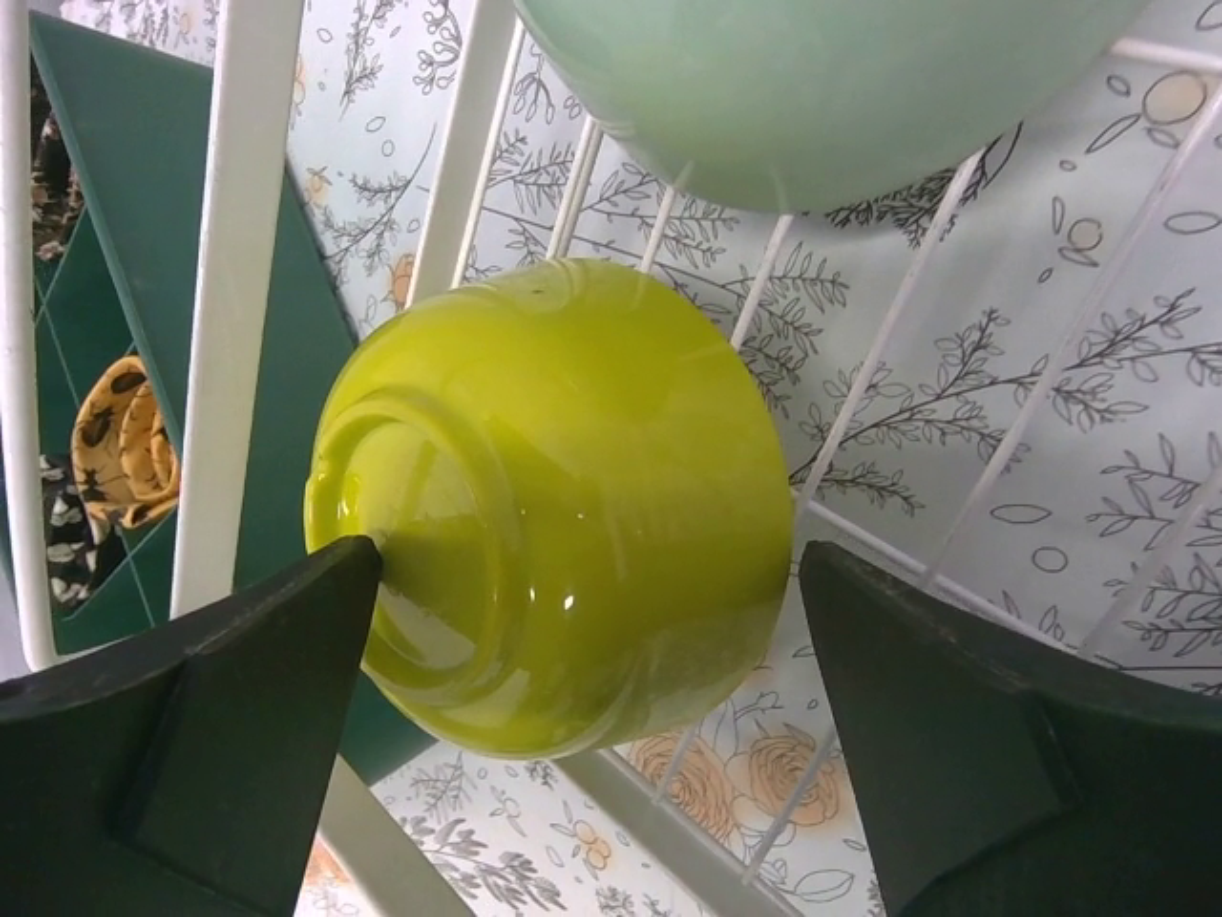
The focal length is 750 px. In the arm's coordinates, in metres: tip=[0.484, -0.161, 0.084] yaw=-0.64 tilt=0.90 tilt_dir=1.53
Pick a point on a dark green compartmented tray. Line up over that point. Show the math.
Dark green compartmented tray: at (128, 104)
Where the gripper would land: (589, 555)
Offset right in the image ≈ -0.209 m
Offset up in the image ≈ 0.121 m
Image right, in the arm's axes = (cos(yaw), sin(yaw)) = (cos(-0.64), sin(-0.64)) = (0.802, -0.597)
Image up, in the arm's axes = (-sin(yaw), cos(yaw)) = (0.597, 0.802)
Move = offset right * image right + offset up * image up = -0.209 * (0.802, -0.597) + 0.121 * (0.597, 0.802) = (-0.095, 0.222) m
Goal = tip + move = (0.484, -0.161) + (-0.095, 0.222) = (0.389, 0.061) m
Length of the move = sqrt((-0.095)^2 + 0.222^2) = 0.241 m
Already lined up (within 0.02 m)? 0.241 >= 0.02, so no
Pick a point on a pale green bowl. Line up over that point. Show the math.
Pale green bowl: at (783, 106)
Where the gripper would land: (589, 555)
Offset right in the image ≈ 0.040 m
Offset up in the image ≈ 0.076 m
Image right, in the arm's axes = (cos(yaw), sin(yaw)) = (cos(-0.64), sin(-0.64)) = (0.802, -0.597)
Image up, in the arm's axes = (-sin(yaw), cos(yaw)) = (0.597, 0.802)
Move = offset right * image right + offset up * image up = 0.040 * (0.802, -0.597) + 0.076 * (0.597, 0.802) = (0.077, 0.037) m
Goal = tip + move = (0.484, -0.161) + (0.077, 0.037) = (0.561, -0.124) m
Length of the move = sqrt(0.077^2 + 0.037^2) = 0.085 m
Already lined up (within 0.02 m)? 0.085 >= 0.02, so no
